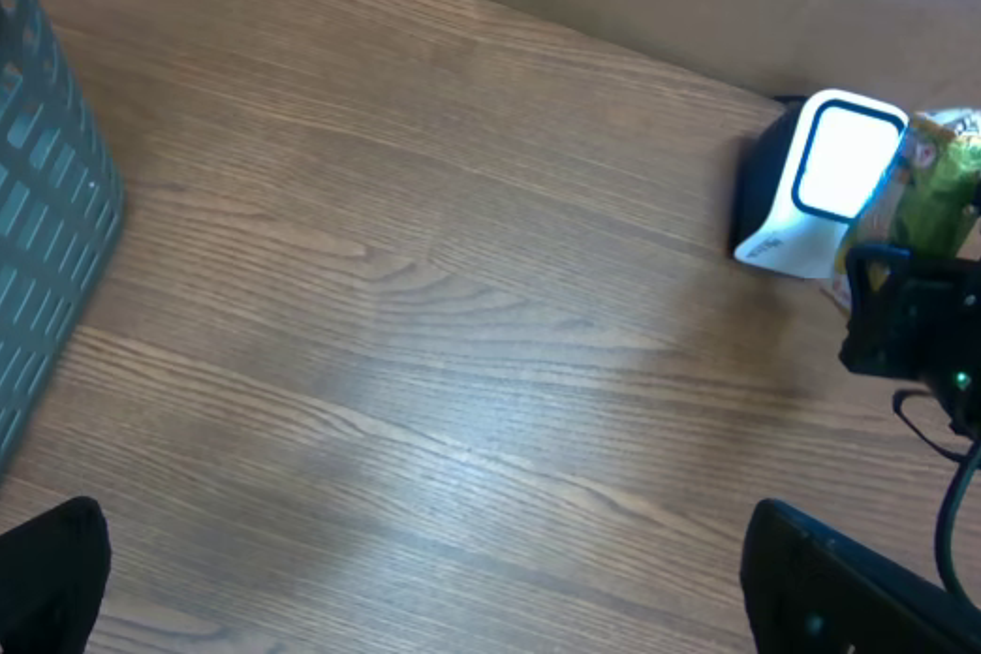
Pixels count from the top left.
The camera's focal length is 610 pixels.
The lateral move that lines the hand up with the green packet at <946, 175> is 293 mm right.
The forward offset of the green packet at <946, 175> from the gripper's fingertips along the gripper's pointing direction is 265 mm.
